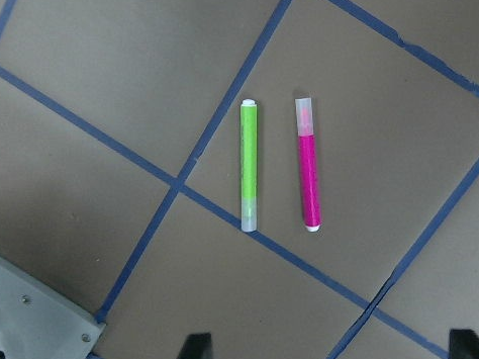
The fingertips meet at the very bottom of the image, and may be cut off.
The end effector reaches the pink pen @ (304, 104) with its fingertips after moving 3 mm left, 97 mm up and 302 mm forward.
